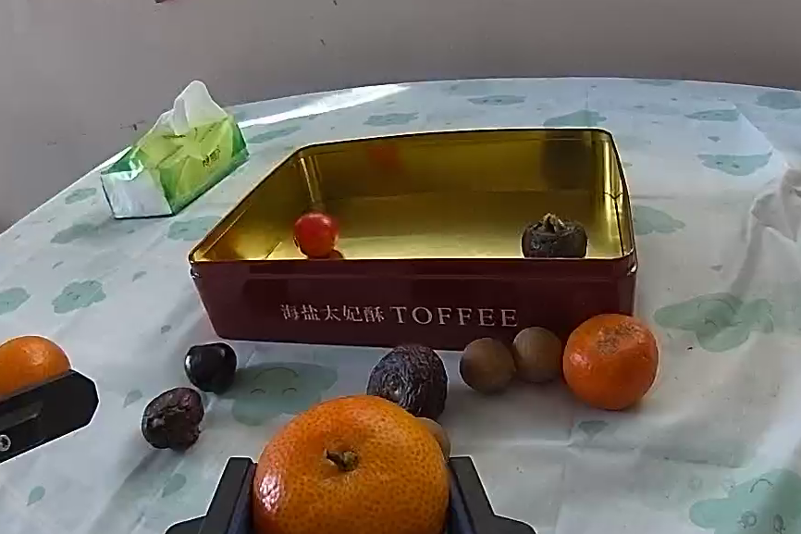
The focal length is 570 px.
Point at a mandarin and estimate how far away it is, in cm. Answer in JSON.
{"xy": [350, 486], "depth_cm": 9.7}
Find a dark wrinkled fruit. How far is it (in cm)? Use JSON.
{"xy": [411, 373], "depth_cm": 23.0}
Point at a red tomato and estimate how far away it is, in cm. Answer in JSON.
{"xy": [314, 231], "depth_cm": 36.6}
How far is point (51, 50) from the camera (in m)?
1.112
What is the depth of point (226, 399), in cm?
28.4
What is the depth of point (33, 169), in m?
1.420
